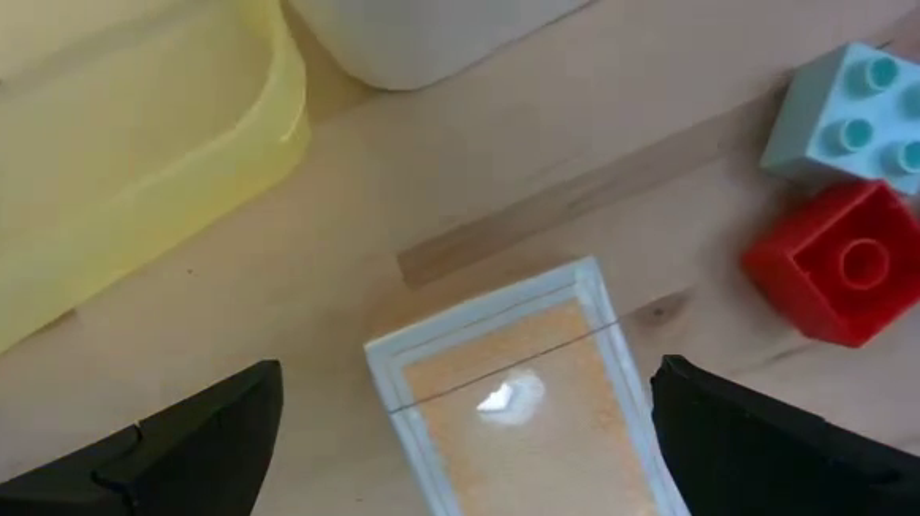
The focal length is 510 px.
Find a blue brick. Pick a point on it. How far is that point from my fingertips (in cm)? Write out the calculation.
Where the fingertips would meet: pixel (465, 379), depth ≈ 11.0 cm
Blue brick: pixel (844, 136), depth ≈ 12.9 cm
Ahead = object depth − fingertip depth = 12.9 − 11.0 = 1.9 cm
Right of the fingertips ≈ 9.8 cm
Down from the fingertips ≈ -5.8 cm
Total distance = √(ahead² + right² + down²) = √(1.9² + 9.8² + (-5.8)²) = 11.5 cm
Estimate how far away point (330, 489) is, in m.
0.16
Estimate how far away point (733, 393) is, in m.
0.09
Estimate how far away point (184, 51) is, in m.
0.15
